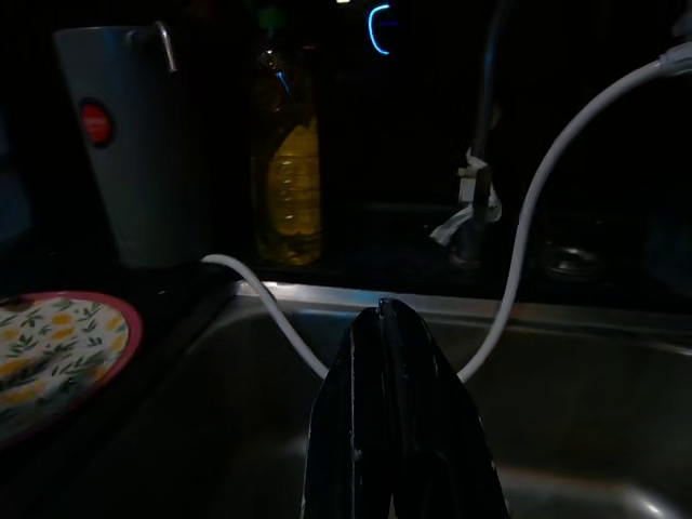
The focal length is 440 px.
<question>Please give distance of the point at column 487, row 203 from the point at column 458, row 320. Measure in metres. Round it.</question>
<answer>Roughly 0.11 m</answer>
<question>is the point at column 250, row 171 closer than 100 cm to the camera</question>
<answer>Yes</answer>
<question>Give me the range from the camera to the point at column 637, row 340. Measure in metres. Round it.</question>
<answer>Roughly 0.38 m</answer>
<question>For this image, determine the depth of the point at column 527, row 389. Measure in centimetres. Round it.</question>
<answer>Roughly 42 cm</answer>
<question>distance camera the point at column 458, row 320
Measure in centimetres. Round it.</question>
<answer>Roughly 42 cm</answer>
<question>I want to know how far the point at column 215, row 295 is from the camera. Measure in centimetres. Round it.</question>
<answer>Roughly 44 cm</answer>
